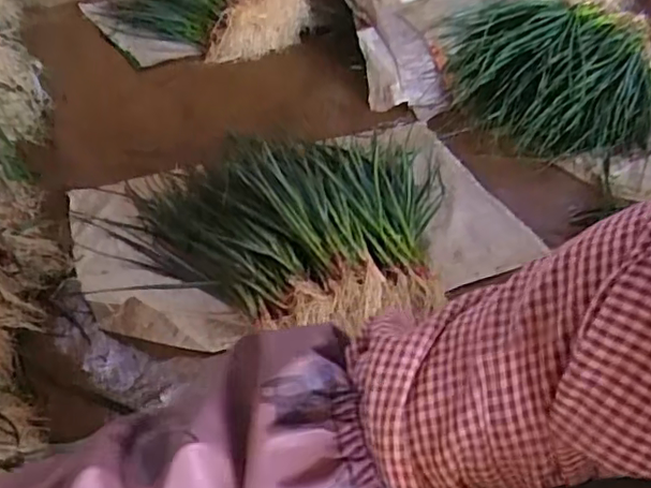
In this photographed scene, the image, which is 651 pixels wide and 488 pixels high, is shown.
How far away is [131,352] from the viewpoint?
1.004 meters

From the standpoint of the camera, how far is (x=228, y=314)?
3.434 feet

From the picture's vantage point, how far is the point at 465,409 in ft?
0.781

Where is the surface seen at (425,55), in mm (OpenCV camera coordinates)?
(222, -421, 1462)

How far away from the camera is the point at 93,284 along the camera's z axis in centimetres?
111.4

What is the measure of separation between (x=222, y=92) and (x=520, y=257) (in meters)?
0.799

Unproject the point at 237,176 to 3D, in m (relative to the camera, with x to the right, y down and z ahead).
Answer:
(-0.156, -0.119, 1.133)

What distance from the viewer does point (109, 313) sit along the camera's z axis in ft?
3.336

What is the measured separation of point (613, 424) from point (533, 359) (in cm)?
3.7

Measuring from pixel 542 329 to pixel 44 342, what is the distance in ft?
2.881

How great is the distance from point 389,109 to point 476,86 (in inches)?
7.88

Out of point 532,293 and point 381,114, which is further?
point 381,114

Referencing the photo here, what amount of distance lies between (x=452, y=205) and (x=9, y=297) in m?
0.803

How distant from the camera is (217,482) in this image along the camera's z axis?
0.263 meters

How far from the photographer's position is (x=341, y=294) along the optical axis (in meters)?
0.928

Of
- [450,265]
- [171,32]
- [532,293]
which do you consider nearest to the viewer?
[532,293]

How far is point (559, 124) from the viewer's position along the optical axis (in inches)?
52.82

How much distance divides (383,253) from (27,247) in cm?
59.9

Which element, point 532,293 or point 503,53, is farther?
point 503,53

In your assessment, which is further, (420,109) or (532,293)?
(420,109)

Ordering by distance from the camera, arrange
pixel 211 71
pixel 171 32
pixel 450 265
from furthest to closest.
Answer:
pixel 171 32 → pixel 211 71 → pixel 450 265

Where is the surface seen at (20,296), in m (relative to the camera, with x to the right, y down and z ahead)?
(-0.503, 0.087, 1.039)

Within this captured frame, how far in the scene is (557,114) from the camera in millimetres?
1343
